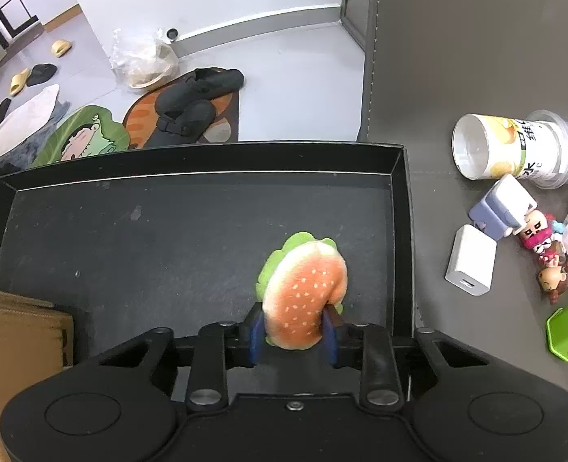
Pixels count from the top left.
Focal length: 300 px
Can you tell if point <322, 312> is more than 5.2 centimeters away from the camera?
Yep
